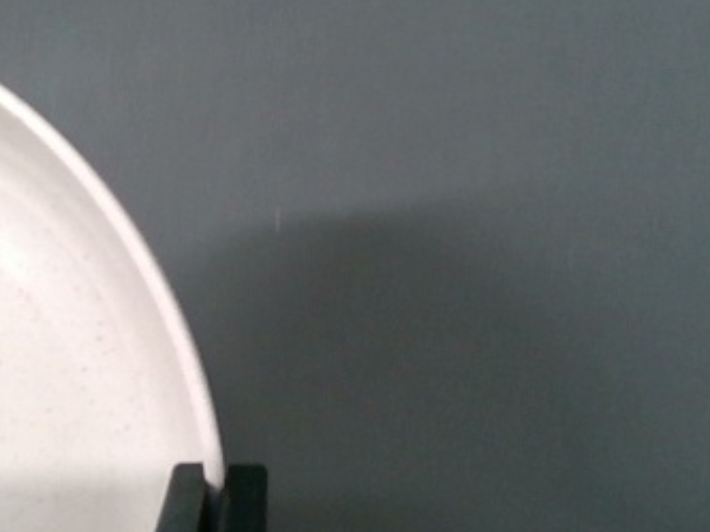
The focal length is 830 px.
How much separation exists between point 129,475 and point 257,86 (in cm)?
18.2

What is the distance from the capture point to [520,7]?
0.978ft

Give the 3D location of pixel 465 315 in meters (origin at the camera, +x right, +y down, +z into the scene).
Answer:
(0.039, 0.018, 0.307)

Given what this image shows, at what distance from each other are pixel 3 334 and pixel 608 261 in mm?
202

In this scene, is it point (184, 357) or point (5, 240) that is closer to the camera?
point (184, 357)

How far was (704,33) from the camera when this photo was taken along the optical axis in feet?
0.943

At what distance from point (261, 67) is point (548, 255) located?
128 mm

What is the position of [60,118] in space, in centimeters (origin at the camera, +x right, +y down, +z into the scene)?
(-12.4, -6.2, 33.5)

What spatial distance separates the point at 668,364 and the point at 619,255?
4.0 cm

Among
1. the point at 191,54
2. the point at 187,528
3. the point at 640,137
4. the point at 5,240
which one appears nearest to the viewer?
the point at 187,528

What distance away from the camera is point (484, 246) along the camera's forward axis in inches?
11.98

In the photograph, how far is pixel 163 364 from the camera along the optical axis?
0.167 metres

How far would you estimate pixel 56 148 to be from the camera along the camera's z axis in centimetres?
15.2

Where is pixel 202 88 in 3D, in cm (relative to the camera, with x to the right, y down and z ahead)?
(-6.1, -7.1, 32.2)

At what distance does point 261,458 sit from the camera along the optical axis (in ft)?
1.063

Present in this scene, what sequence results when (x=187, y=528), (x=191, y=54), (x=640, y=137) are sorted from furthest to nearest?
(x=191, y=54) → (x=640, y=137) → (x=187, y=528)

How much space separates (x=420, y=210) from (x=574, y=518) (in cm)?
12.1

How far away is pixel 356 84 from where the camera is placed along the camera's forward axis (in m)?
0.311

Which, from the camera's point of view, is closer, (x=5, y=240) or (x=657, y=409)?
(x=5, y=240)

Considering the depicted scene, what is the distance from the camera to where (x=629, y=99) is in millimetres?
293

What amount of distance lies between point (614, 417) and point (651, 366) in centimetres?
2.2

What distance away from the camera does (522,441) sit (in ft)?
1.001

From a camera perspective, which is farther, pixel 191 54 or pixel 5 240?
pixel 191 54
